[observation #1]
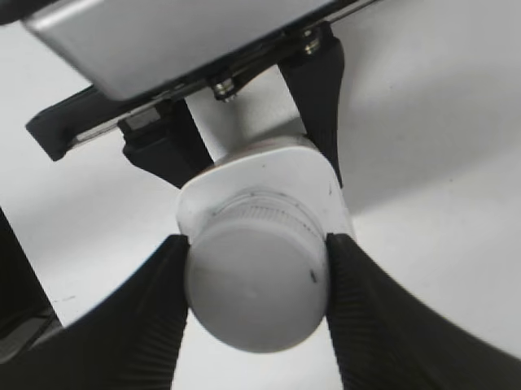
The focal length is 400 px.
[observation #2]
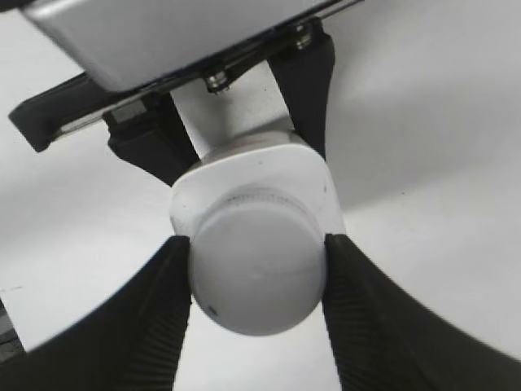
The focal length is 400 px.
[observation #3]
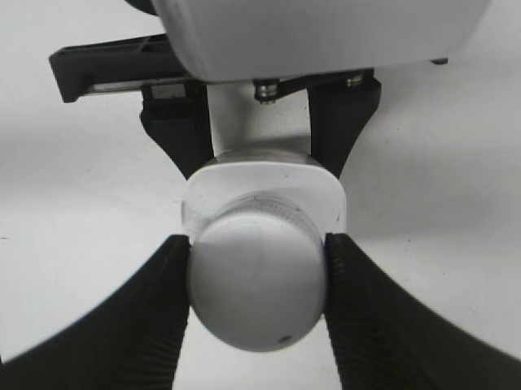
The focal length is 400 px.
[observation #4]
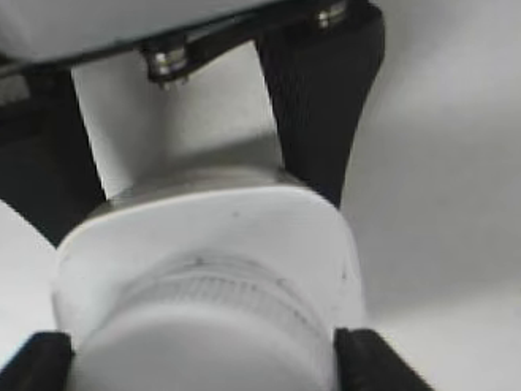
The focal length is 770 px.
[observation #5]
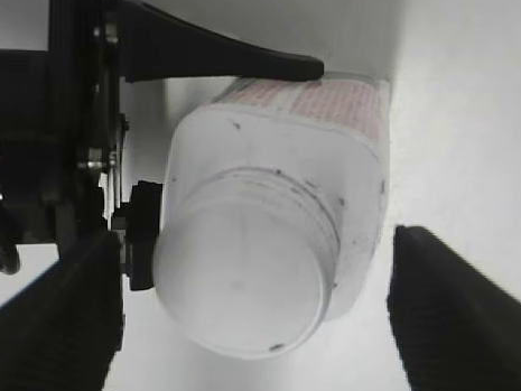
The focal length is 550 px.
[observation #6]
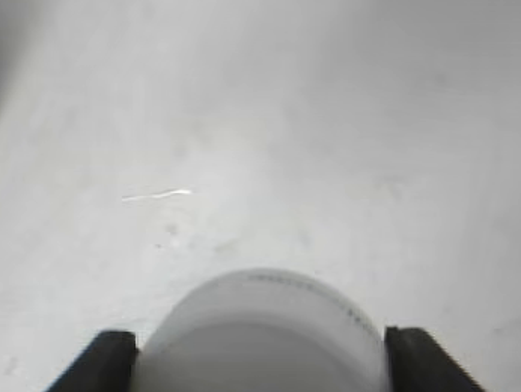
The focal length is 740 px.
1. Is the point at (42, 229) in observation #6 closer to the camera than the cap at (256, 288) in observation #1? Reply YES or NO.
NO
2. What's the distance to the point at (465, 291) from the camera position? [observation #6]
22.1 centimetres
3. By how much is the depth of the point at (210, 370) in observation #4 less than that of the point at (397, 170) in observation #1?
11.8 centimetres
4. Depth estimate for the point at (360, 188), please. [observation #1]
21.7 centimetres
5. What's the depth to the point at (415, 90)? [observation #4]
22.2 centimetres
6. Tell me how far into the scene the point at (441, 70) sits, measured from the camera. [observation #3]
20.6 centimetres
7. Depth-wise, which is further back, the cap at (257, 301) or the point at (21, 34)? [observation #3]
the point at (21, 34)
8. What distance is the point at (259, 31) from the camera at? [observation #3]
7.4 centimetres
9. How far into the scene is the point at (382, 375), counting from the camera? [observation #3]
7.1 centimetres
